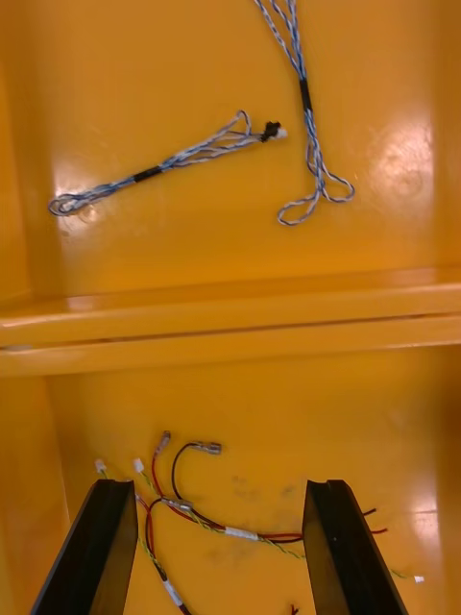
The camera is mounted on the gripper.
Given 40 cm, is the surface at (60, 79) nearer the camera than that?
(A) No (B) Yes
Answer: (B) Yes
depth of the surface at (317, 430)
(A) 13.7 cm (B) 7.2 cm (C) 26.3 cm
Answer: (C) 26.3 cm
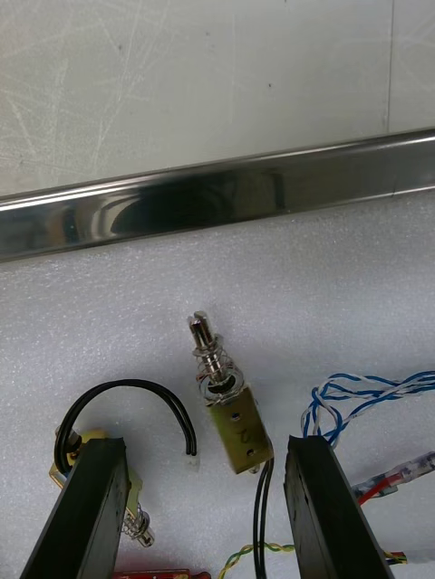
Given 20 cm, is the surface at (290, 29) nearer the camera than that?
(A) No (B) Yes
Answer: (B) Yes
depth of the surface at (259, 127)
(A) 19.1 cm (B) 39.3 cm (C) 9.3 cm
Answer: (C) 9.3 cm
